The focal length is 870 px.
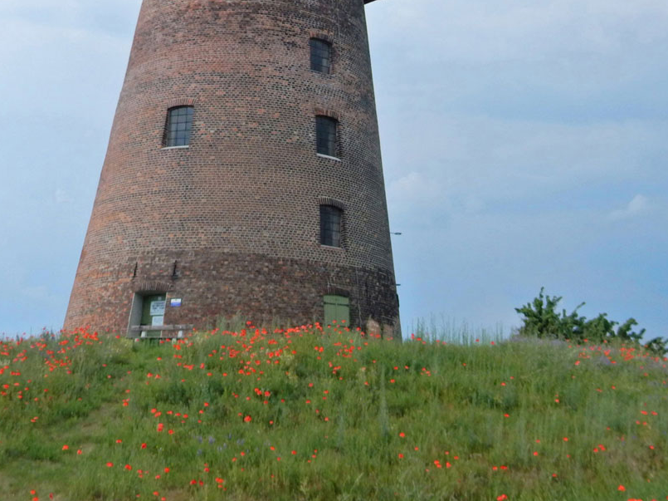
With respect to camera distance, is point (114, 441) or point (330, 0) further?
point (330, 0)

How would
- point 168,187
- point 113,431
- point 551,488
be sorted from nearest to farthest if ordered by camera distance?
point 551,488, point 113,431, point 168,187

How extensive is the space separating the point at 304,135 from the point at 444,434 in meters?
11.5

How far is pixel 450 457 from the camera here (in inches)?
432

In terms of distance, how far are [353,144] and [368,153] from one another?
0.81 m

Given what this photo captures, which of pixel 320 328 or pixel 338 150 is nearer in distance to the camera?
pixel 320 328

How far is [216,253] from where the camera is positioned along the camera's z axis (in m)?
20.4

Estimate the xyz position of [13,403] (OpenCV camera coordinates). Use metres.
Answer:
(-4.34, 2.04, 12.92)

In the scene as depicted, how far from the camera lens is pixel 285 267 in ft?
67.3

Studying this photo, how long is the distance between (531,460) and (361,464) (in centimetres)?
210

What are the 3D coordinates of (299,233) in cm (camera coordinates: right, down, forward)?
(-78, -42, 2081)

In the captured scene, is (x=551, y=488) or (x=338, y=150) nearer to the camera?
(x=551, y=488)

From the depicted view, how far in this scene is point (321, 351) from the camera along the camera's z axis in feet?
48.1

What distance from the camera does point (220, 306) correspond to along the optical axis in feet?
65.7

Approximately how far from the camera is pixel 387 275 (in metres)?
22.9

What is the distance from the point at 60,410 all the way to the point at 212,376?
2.12 meters

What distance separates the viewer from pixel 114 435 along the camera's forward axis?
12.1 m

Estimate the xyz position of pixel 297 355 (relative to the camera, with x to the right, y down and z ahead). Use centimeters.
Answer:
(-56, 167, 1460)

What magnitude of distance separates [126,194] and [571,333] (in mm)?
11097

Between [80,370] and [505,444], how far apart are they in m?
6.97

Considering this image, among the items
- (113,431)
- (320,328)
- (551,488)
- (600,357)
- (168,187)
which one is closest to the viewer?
(551,488)

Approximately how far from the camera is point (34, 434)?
12193 mm

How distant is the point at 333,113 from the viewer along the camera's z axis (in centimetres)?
2235
